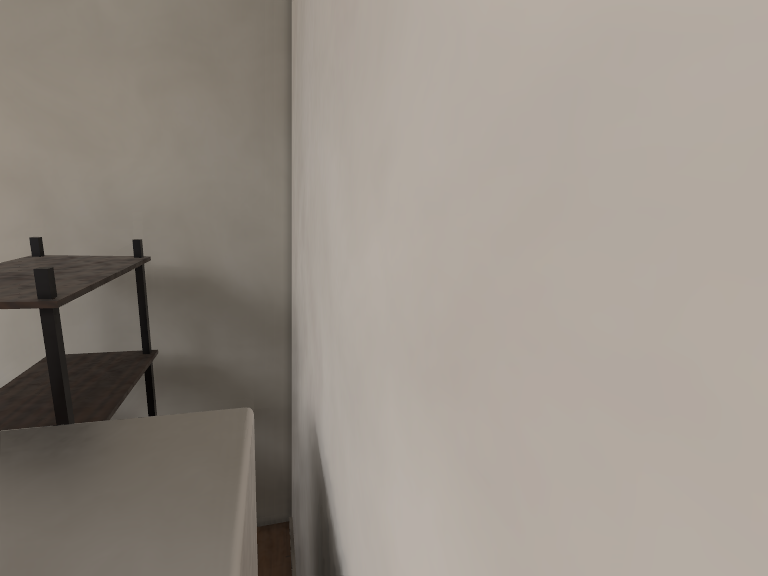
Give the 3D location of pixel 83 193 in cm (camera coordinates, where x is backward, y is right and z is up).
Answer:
(-144.4, -114.6, 36.0)

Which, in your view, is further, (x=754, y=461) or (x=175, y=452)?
(x=175, y=452)

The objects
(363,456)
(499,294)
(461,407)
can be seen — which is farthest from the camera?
(363,456)

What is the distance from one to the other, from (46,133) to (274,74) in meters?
0.853

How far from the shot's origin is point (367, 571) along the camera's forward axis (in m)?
0.370

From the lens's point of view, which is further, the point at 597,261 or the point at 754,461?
the point at 597,261

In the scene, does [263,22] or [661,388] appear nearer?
[661,388]

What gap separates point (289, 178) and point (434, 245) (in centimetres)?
156.0

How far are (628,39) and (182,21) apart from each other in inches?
71.12

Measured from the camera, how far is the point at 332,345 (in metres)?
0.571

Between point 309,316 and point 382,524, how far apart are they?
0.645 meters

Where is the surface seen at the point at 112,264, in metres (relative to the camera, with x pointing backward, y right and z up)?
(-1.218, -0.874, 0.076)

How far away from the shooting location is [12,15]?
4.197 ft

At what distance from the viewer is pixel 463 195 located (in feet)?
0.580

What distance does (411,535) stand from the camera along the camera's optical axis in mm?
249

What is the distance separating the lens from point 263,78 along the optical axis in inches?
60.09

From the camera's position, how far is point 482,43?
0.523ft

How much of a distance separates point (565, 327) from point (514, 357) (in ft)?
0.096

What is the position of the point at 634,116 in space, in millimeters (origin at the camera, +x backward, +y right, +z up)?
(-93, 62, 42)

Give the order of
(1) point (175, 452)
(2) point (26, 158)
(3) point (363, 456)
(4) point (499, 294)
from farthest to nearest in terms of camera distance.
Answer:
(2) point (26, 158) → (1) point (175, 452) → (3) point (363, 456) → (4) point (499, 294)

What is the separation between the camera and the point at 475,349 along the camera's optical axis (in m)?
0.168

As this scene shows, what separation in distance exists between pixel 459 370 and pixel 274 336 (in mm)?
1692

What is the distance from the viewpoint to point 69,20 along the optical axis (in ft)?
4.340
